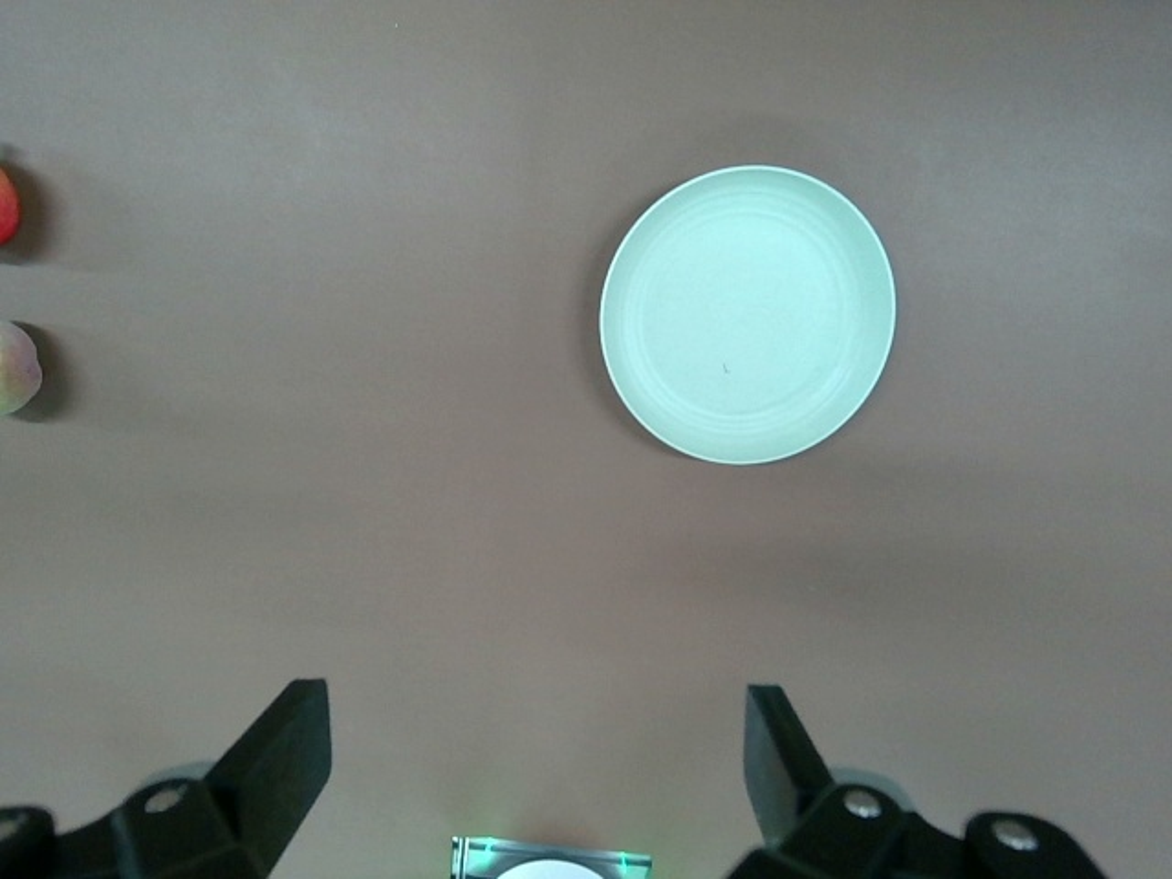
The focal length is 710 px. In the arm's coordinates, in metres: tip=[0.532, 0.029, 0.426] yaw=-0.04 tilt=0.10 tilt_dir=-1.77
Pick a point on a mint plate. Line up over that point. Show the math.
Mint plate: at (748, 314)
Where the gripper would land: (580, 401)
Error right in the image ≈ 0.133 m
Error up in the image ≈ 0.069 m
Image right, in the arm's axes = (cos(yaw), sin(yaw)) = (cos(-0.04), sin(-0.04)) = (0.999, -0.040)
Image up, in the arm's axes = (-sin(yaw), cos(yaw)) = (0.040, 0.999)
Move = error right × image right + error up × image up = 0.133 × (0.999, -0.040) + 0.069 × (0.040, 0.999) = (0.136, 0.064) m
Target = tip + move = (0.532, 0.029) + (0.136, 0.064) = (0.668, 0.093) m
Length of the move = √(0.136² + 0.064²) = 0.150 m
Already lined up (within 0.02 m)? 0.150 ≥ 0.02, so no
